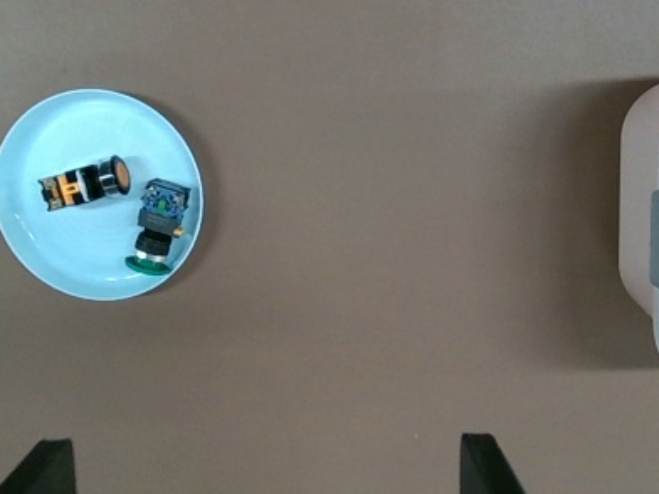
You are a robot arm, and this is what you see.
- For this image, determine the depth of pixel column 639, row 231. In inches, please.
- About 18.4 in from the camera.
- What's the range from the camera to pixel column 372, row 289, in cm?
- Looks like 58.5 cm.
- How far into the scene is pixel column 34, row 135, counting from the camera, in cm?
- Depth: 55.4 cm.
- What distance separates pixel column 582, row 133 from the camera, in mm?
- 546 mm, roughly.
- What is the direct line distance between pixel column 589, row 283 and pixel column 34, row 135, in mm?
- My estimate is 502 mm.
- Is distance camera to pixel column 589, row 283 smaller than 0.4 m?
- No.
